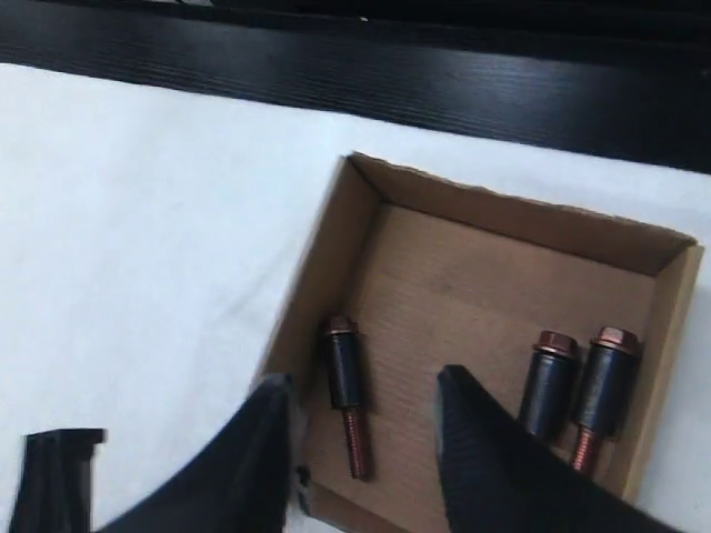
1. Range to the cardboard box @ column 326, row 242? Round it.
I'd estimate 24 centimeters.
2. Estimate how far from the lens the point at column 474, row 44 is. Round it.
The point at column 474, row 44 sits about 28 centimeters away.
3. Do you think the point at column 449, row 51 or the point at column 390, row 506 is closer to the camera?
The point at column 390, row 506 is closest.
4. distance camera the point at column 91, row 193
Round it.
Depth: 32 centimeters.
